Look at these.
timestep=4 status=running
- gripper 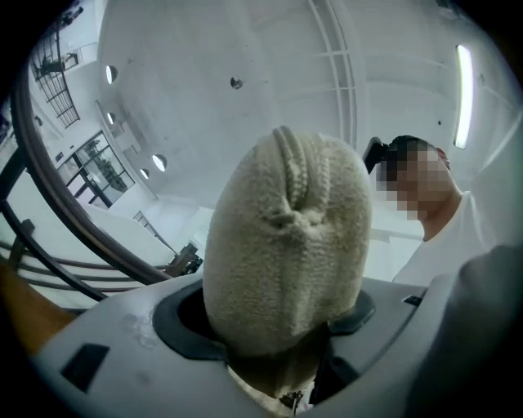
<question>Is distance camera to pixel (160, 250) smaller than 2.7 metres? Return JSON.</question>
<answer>{"value": true}</answer>
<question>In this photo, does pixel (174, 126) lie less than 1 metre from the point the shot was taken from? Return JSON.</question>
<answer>{"value": false}</answer>
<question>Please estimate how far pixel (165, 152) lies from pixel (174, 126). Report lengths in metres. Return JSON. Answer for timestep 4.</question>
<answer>{"value_m": 1.29}</answer>
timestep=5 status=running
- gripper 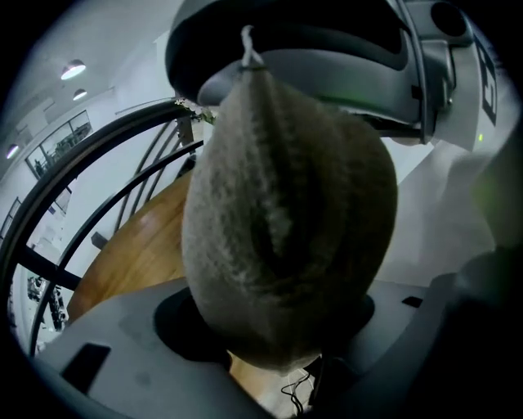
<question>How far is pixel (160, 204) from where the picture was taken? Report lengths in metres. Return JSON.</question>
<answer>{"value_m": 0.38}</answer>
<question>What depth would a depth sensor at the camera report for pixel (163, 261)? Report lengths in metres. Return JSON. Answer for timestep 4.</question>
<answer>{"value_m": 1.52}</answer>
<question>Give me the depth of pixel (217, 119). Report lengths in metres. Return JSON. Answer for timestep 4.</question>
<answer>{"value_m": 2.32}</answer>
